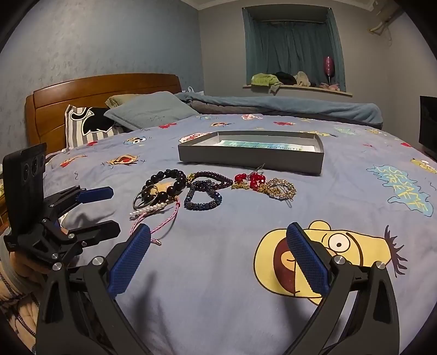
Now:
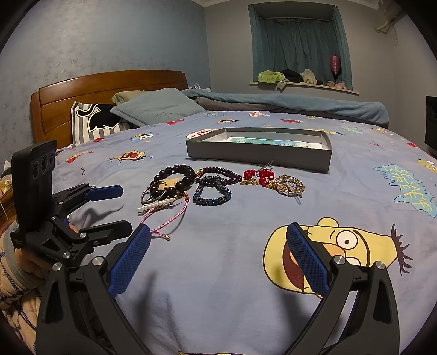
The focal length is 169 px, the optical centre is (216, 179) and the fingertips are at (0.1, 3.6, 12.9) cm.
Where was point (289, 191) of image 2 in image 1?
[280, 194]
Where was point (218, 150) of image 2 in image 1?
[210, 154]
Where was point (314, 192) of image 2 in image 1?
[306, 195]
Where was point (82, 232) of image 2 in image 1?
[71, 233]
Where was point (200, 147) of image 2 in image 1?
[192, 151]
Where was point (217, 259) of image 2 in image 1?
[209, 264]
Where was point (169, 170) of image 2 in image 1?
[161, 175]
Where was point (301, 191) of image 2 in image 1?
[292, 195]
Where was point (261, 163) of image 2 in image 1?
[253, 166]
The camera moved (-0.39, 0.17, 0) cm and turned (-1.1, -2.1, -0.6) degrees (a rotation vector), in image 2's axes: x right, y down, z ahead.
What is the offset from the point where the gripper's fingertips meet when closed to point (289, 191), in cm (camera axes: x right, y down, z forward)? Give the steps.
Match in image 1: (280, 194)
Lens distortion: small
With the camera's turn undone = (280, 194) rotated by (1.1, 2.1, 0.6) degrees = (287, 192)
Parallax in x = 287 - 289 = -2 px, too small to triangulate
Depth by eye: about 18.7 cm
Right of the camera: about 8.7 cm
Down from the camera: about 1.4 cm
From the fingertips = (right, down, depth) - fingertips = (8.7, 1.4, 18.7) - (0.1, 3.6, 12.9) = (8.6, -2.2, 5.8) cm
Between the fingers? no
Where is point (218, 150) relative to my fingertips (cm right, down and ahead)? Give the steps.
Match in image 1: (210, 154)
Lens distortion: small
With the camera's turn undone = (210, 154) rotated by (1.1, 2.1, 0.6) degrees = (216, 151)
Parallax in x = 216 - 218 = -2 px, too small to triangulate
Depth by eye: about 32.2 cm
Right of the camera = (x - centre x) * depth / focal length = (218 - 216) * 32.2 / 169 = 0.4 cm
Down from the camera = (y - centre y) * depth / focal length = (150 - 179) * 32.2 / 169 = -5.5 cm
From the fingertips = (right, down, depth) - fingertips = (0.4, -5.5, 32.2) - (0.1, 3.6, 12.9) = (0.3, -9.1, 19.3) cm
Between the fingers? no
